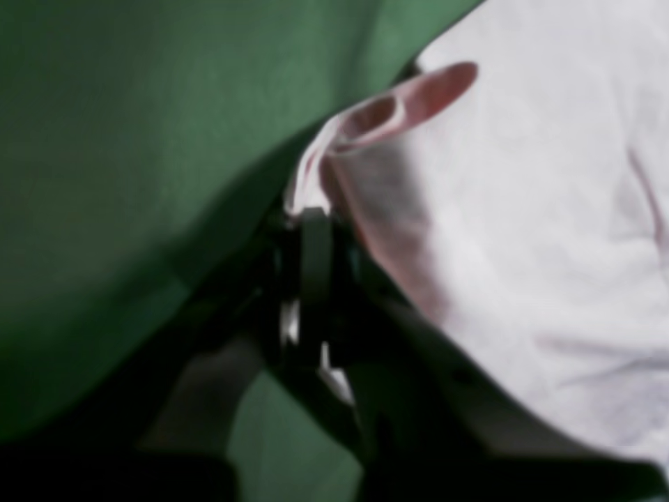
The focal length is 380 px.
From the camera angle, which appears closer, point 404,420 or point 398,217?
point 404,420

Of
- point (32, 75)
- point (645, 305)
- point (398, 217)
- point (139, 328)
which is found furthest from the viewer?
point (645, 305)

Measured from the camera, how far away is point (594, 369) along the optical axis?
0.229 metres

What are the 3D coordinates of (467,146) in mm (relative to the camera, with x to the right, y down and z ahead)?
(57, -45, 171)

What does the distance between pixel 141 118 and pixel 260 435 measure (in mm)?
119

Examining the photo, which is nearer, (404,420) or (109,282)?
(404,420)

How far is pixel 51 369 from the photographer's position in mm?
107

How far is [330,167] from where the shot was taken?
0.134 m

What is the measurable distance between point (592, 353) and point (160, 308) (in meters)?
0.231

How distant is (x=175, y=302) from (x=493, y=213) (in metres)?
0.148

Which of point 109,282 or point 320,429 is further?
point 320,429

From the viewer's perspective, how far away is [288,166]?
0.134 meters

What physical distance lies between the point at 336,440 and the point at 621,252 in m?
0.207

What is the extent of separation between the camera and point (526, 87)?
18.6 cm

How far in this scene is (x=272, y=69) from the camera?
12.7 centimetres

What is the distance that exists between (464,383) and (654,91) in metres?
0.264

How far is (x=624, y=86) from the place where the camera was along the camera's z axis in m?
0.221

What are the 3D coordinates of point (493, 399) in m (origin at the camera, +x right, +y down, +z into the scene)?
(0.024, 0.023, 0.060)

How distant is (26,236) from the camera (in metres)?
0.100

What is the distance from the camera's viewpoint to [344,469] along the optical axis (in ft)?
0.535

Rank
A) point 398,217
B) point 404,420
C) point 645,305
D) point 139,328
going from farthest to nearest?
point 645,305
point 398,217
point 139,328
point 404,420

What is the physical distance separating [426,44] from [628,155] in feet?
0.509

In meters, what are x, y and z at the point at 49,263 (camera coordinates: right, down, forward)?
(-0.084, 0.004, 0.103)
